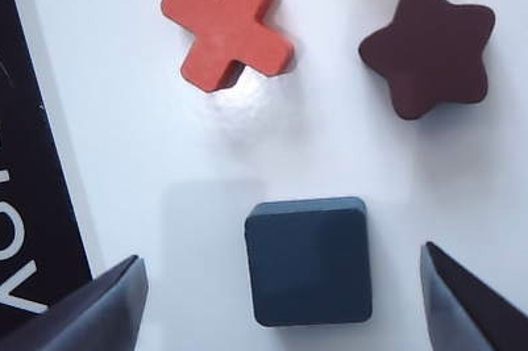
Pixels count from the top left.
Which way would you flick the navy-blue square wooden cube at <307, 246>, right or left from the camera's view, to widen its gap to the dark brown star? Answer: left
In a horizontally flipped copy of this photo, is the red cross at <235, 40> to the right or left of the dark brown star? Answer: right
